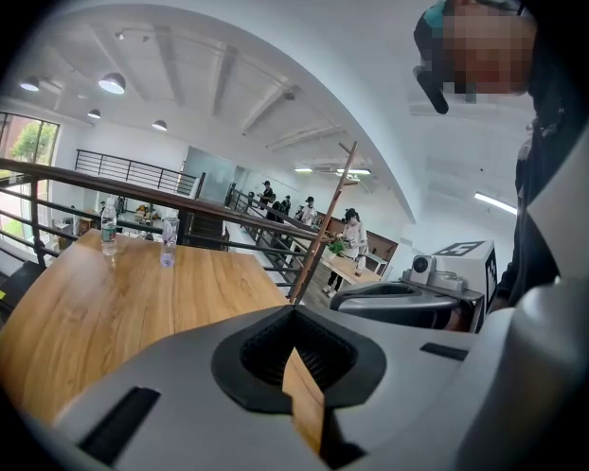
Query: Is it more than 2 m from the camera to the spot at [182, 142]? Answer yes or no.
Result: Yes
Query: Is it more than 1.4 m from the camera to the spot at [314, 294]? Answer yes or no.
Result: Yes
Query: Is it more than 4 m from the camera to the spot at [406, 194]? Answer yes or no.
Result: No
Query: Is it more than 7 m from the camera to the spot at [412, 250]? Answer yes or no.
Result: No
